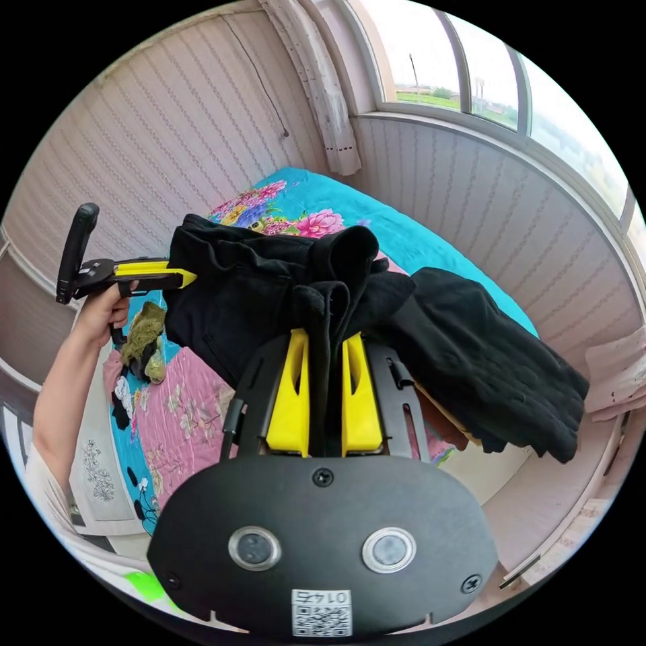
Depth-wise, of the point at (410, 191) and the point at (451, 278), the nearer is the point at (451, 278).
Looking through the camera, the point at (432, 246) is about 57.7 centimeters away.
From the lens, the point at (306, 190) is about 96.7 centimeters away.
